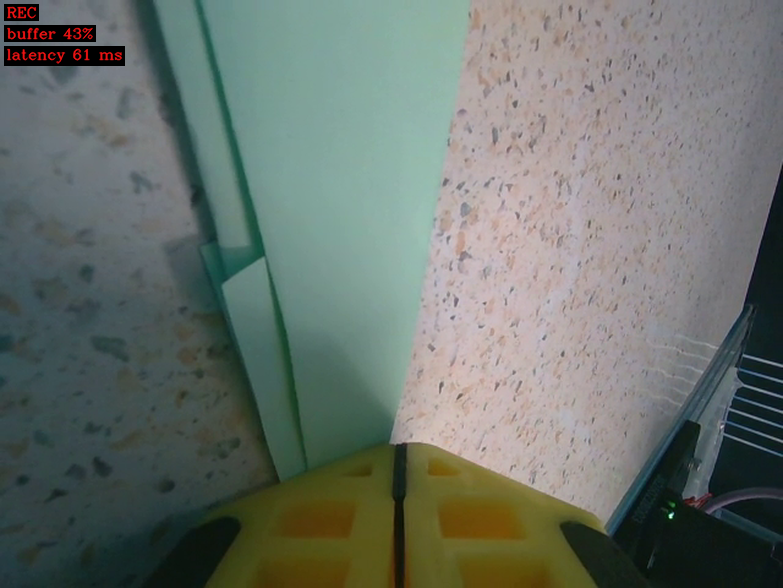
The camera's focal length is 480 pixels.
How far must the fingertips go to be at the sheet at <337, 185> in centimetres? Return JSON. {"answer_cm": 5.7}
